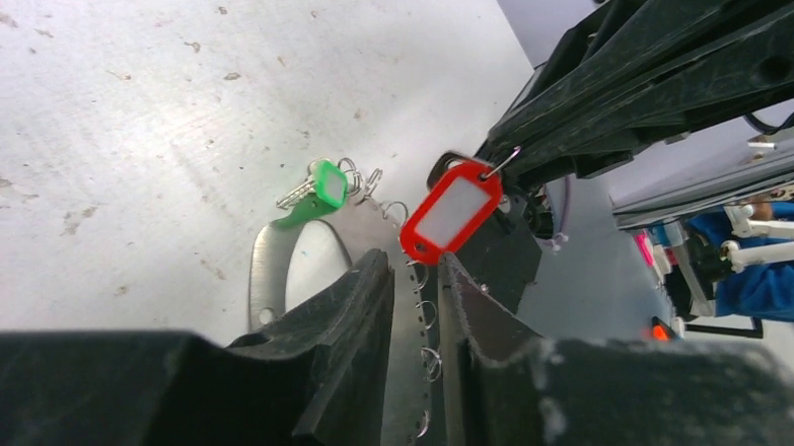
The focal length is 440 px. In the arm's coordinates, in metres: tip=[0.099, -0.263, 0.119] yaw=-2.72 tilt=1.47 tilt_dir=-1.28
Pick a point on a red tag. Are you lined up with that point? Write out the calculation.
Red tag: pixel (460, 202)
Spot straight below the gripper: (240, 317)
Offset right in the picture: about 0.008 m
Offset up in the picture: about 0.020 m
Picture right, in the arm's axes = (cos(yaw), sin(yaw)) = (cos(-2.72), sin(-2.72)) = (-0.912, -0.409)
Picture up, in the arm's axes = (-sin(yaw), cos(yaw)) = (0.409, -0.912)
Move = offset right * picture right + offset up * picture up = 0.008 * (-0.912, -0.409) + 0.020 * (0.409, -0.912) = (0.001, -0.022) m
Target = tip + move = (0.099, -0.263) + (0.001, -0.022) = (0.100, -0.285) m
Length of the move = sqrt(0.001^2 + (-0.022)^2) = 0.022 m
Lined up (within 0.02 m)? 0.022 >= 0.02, so no
